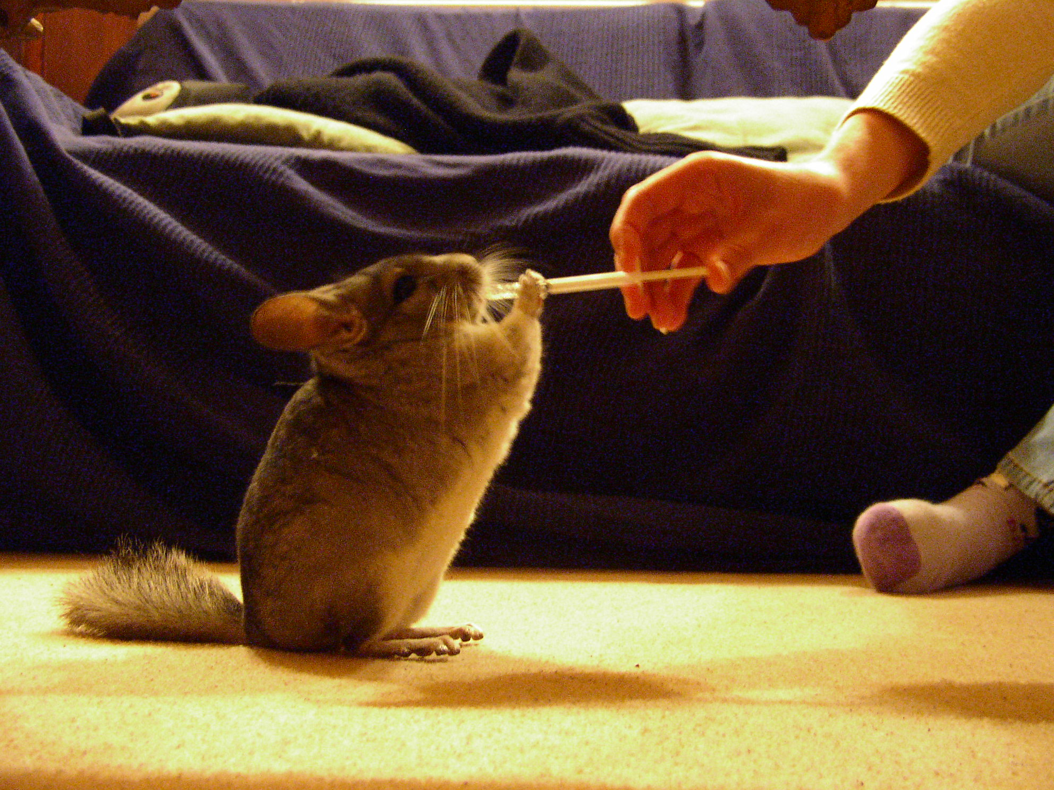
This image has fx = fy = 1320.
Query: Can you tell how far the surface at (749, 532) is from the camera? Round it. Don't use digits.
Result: One hundred twenty-two centimetres
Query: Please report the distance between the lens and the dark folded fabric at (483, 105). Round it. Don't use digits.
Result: One hundred forty-seven centimetres
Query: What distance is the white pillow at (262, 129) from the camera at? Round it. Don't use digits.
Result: One hundred thirty-six centimetres
